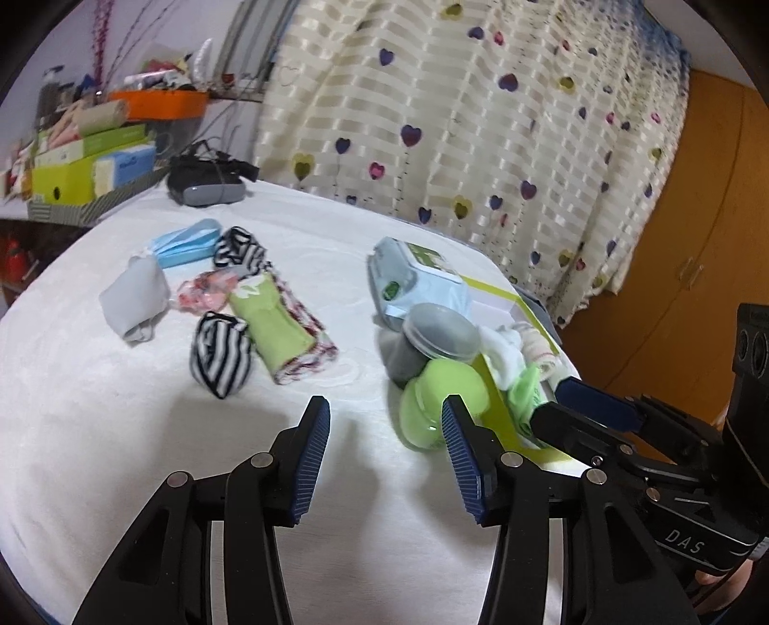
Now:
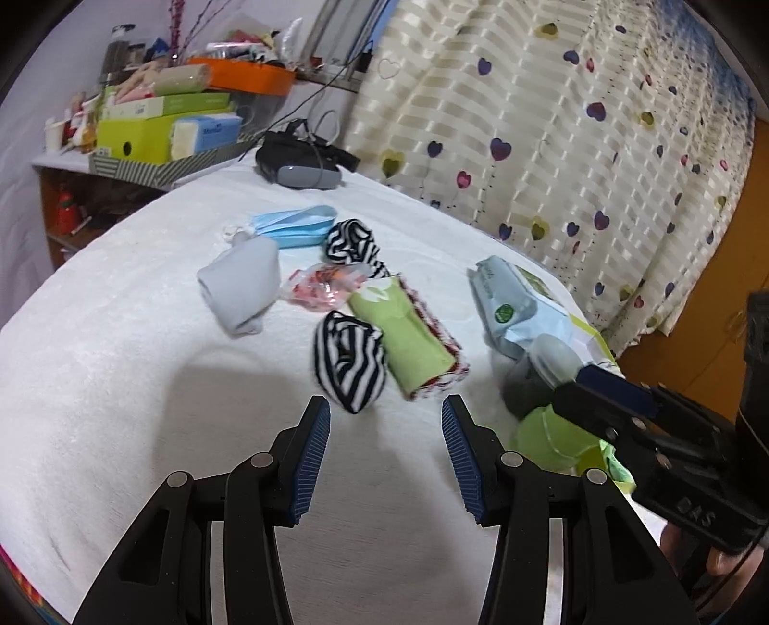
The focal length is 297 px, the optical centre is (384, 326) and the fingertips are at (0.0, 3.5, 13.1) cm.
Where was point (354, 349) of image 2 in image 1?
[217, 341]
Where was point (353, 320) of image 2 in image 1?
[221, 317]
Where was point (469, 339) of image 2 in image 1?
[354, 321]
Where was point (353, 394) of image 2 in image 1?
[218, 381]
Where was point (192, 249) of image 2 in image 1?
[106, 277]
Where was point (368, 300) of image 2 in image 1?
[241, 297]
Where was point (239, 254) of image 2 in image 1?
[126, 275]
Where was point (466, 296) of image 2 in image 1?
[360, 281]
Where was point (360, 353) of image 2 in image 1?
[223, 344]
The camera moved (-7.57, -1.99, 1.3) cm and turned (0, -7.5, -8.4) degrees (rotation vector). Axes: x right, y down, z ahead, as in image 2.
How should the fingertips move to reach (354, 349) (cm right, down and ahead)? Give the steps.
Match in image 1: (217, 341)
Lens distortion: too large to triangulate
Depth ~ 19.2 cm
Right of the camera = (x - centre x) * depth / focal length = (354 - 384) * 19.2 / 297 = -1.9 cm
Down from the camera = (y - centre y) * depth / focal length = (349 - 326) * 19.2 / 297 = 1.5 cm
From the fingertips = (right, down, depth) - fingertips = (-1.9, 1.5, 19.2) - (0.0, 3.5, 13.1) = (-1.9, -2.0, 6.1) cm
Between the fingers? no
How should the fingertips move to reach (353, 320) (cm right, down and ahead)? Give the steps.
Match in image 1: (221, 317)
Lens distortion: too large to triangulate
Depth ~ 21.0 cm
Right of the camera = (x - centre x) * depth / focal length = (353 - 384) * 21.0 / 297 = -2.2 cm
Down from the camera = (y - centre y) * depth / focal length = (320 - 326) * 21.0 / 297 = -0.4 cm
From the fingertips = (right, down, depth) - fingertips = (-2.2, -0.4, 21.0) - (0.0, 3.5, 13.1) = (-2.2, -3.9, 7.9) cm
Between the fingers? no
